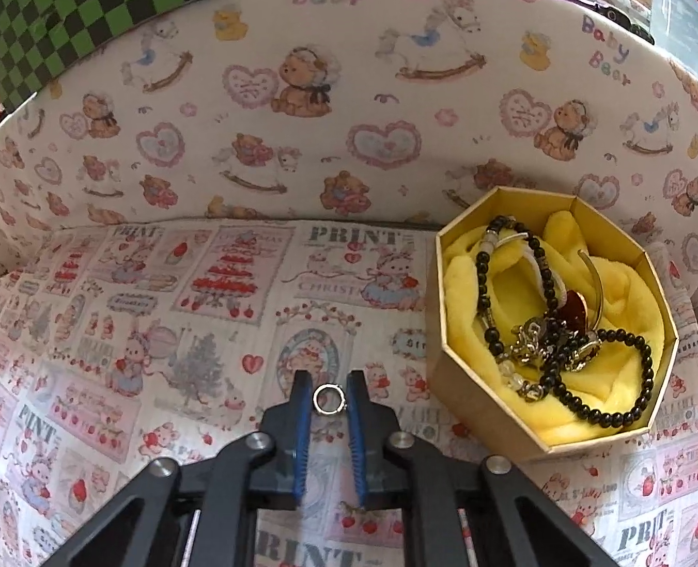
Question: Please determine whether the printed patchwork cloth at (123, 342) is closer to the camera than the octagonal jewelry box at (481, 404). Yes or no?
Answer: No.

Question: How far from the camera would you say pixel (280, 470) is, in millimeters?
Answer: Approximately 68 mm.

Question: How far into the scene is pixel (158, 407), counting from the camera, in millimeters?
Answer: Approximately 125 mm.

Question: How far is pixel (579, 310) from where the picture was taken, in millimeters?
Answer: Approximately 113 mm.

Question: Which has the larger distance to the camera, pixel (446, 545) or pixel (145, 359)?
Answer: Pixel (145, 359).

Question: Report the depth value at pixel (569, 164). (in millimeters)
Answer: Approximately 135 mm.

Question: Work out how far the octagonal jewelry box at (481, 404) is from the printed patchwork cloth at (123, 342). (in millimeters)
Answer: Approximately 181 mm.

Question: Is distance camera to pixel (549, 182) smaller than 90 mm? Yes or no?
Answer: No.

